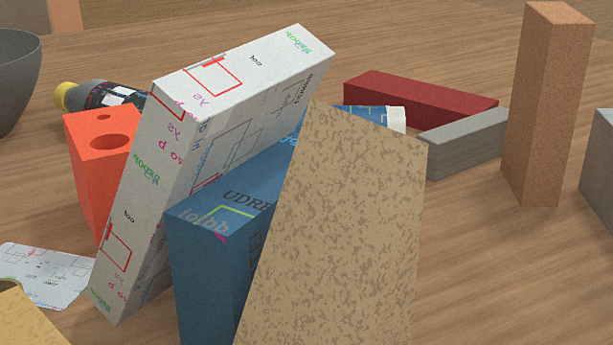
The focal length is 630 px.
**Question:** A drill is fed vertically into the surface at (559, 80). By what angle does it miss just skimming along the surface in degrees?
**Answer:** 0

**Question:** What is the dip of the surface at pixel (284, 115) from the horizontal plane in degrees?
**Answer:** 61

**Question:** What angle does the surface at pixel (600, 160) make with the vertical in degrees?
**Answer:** 0

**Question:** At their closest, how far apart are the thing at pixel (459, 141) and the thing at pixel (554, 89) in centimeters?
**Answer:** 1.6

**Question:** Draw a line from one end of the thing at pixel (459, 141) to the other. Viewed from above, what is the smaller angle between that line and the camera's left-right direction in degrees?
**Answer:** 36

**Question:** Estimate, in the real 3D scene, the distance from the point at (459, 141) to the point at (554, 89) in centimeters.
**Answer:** 9.8

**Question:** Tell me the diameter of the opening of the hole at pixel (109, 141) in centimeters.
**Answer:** 2.7

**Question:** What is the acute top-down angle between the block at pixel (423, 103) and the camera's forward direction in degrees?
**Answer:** 51

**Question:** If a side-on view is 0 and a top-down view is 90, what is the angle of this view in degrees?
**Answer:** 28

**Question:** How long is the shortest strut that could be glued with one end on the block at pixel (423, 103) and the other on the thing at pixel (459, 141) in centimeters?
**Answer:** 0.7

